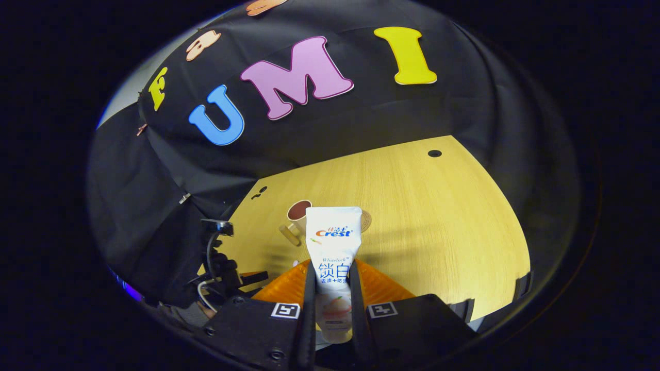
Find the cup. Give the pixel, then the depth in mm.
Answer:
[297,212], 476 mm

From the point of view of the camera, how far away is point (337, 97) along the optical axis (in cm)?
55.2

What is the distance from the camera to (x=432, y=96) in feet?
1.582

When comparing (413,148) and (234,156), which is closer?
(413,148)

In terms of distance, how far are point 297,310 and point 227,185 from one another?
3.883 ft

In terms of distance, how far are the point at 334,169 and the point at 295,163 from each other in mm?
239

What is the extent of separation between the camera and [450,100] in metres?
0.466

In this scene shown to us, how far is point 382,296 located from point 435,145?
29.31 inches

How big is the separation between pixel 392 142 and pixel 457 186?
16.27 inches

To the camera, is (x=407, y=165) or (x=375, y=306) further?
(x=407, y=165)

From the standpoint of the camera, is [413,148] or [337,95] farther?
[413,148]

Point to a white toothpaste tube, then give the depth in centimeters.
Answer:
(332, 247), 12.9 centimeters

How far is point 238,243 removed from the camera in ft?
2.061

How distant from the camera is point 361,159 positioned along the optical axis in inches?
29.54

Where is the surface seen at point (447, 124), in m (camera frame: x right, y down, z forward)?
(0.547, -0.350, 0.576)

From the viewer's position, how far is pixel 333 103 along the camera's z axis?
57.9cm

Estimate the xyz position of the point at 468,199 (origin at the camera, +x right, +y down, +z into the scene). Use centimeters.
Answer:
(38.1, 3.0, 34.0)

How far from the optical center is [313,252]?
12.7 centimetres

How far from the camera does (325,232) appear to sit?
137 mm
